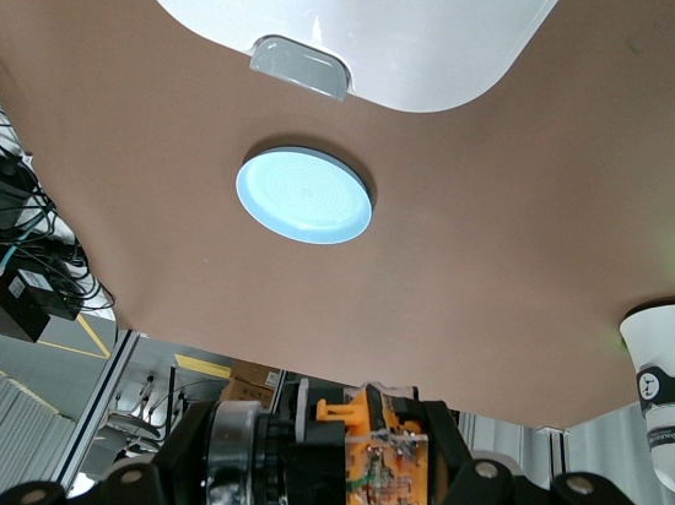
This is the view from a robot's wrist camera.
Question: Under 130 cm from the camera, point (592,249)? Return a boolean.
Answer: true

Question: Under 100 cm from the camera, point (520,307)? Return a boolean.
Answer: true

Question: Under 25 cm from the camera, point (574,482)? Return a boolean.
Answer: true

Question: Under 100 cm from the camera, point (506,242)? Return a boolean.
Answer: true

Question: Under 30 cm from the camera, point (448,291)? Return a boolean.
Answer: false

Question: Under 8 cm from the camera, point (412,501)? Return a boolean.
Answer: false

